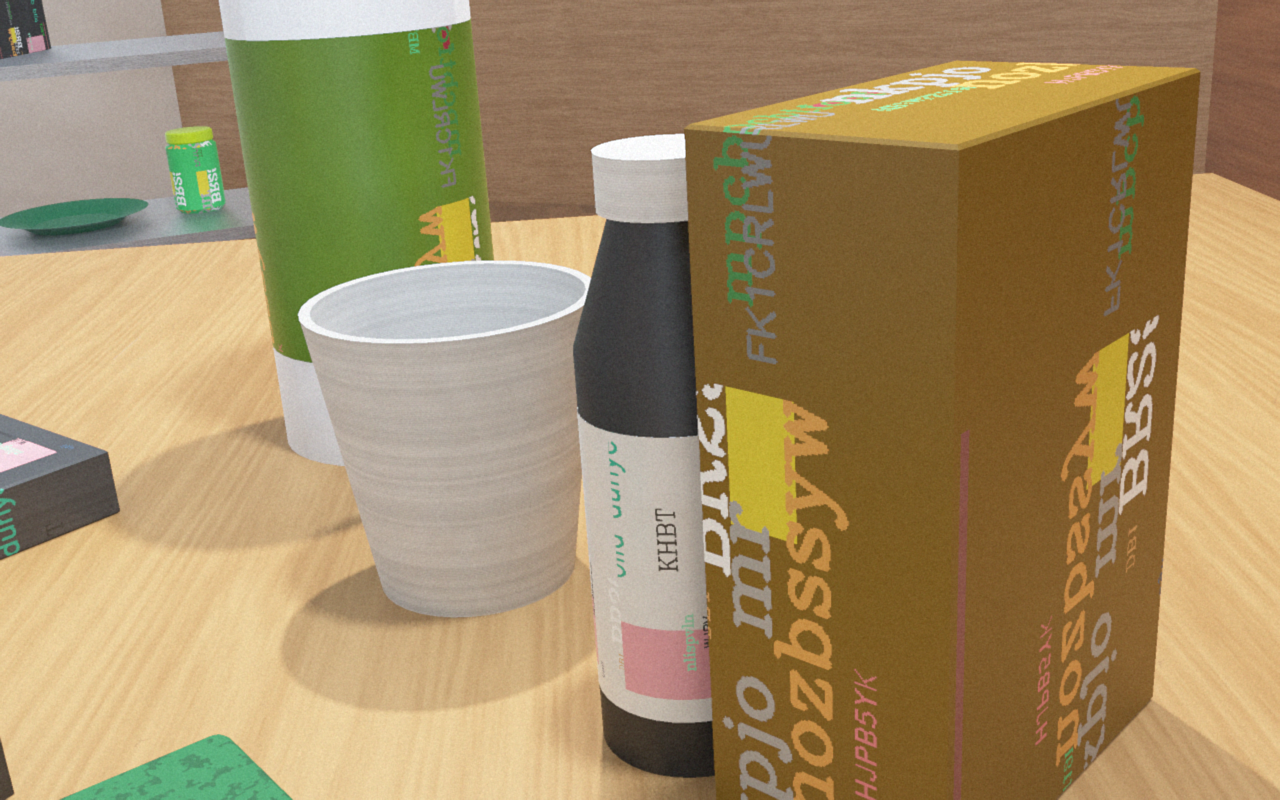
Does the spot at pixel column 779, row 729 lie beyond 16 centimeters of the camera? Yes
Compute the depth difference, the cup at column 458, row 426 minus the spot at pixel column 625, row 202. Around 8.6 centimeters
How far from the camera would you say the spot at pixel column 844, row 673 is? Around 27.1 centimeters
Estimate, in the real 3D scene, the distance from the cup at column 458, row 426 to the box at column 937, row 423. Around 16.6 centimeters
What is the distance between the spot at pixel column 907, row 160 and the spot at pixel column 844, row 673, measured point to point? Around 10.3 centimeters
Say the depth of the box at column 937, row 423. Around 23.9 centimeters
